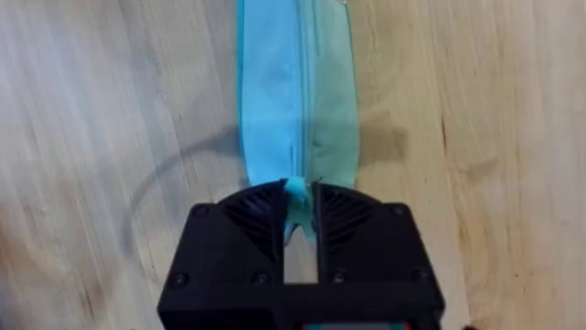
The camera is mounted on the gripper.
Is the gap between the camera and the point at column 136, row 52 smaller than 600 mm? (Y/N) Y
Give the depth of the point at column 383, row 170 relative to the camera. 295 mm
How far does the camera sit from the point at column 558, row 166? 306 mm
Need depth of the point at column 21, row 52 from the camera. 265 mm
How far does the point at column 450, row 244 lie from the point of view of this shot? 308 mm
camera to the point at column 65, row 77 distance pls 270 mm
What's the camera's distance to the point at column 573, row 19? 290 mm
What is the true 3D distance from the point at column 558, row 166 to the point at column 573, row 19? 128 mm
